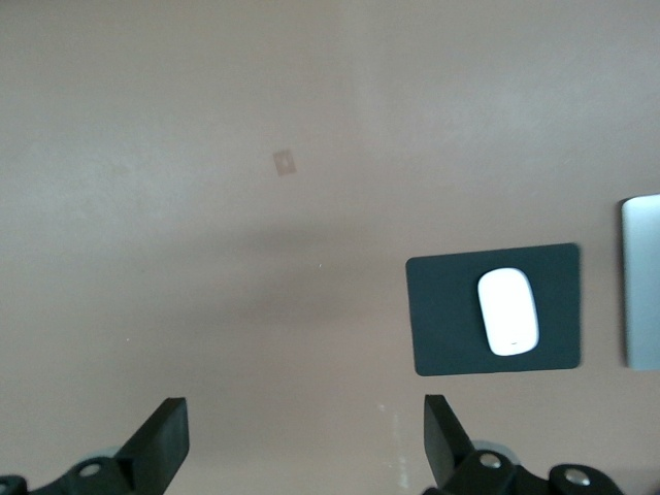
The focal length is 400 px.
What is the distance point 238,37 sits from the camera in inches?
18.31

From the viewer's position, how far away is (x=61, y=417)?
2.042 ft

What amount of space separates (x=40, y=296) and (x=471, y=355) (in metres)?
0.61

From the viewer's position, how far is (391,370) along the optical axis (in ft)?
1.75

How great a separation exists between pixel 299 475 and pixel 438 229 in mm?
414

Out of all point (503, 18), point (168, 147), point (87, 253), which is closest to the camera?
point (503, 18)

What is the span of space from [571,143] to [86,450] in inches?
32.04

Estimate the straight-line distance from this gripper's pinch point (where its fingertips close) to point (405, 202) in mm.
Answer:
355

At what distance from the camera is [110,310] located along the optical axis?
569 millimetres

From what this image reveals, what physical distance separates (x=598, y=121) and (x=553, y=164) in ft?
0.21

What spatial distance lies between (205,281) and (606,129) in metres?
0.52

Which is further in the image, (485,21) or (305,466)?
(305,466)

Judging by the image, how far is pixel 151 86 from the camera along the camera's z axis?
49.1 centimetres

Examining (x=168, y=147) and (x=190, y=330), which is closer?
(x=168, y=147)

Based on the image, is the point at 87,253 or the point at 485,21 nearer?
the point at 485,21

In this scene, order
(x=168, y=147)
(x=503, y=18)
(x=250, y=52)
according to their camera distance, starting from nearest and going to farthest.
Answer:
(x=503, y=18) < (x=250, y=52) < (x=168, y=147)

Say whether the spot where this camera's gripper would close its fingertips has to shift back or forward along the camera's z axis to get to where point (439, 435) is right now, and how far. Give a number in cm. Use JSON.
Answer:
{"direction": "back", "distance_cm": 4.0}

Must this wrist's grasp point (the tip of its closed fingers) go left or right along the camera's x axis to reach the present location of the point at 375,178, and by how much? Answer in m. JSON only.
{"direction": "right", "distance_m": 0.062}

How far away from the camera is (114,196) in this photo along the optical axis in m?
0.53

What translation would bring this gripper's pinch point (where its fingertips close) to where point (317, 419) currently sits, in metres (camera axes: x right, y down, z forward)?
(-0.012, 0.174, 0.399)

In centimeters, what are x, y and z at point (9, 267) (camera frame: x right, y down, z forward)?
(-47.0, 2.3, 57.5)

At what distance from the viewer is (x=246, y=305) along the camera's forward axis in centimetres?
53.9

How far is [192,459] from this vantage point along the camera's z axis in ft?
1.99

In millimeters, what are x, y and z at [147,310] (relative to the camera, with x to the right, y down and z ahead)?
(-261, 83, 561)

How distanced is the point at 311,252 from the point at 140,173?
0.25 m

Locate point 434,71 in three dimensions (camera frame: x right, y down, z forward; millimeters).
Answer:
(114, -203, 447)

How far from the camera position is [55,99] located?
1.675 ft
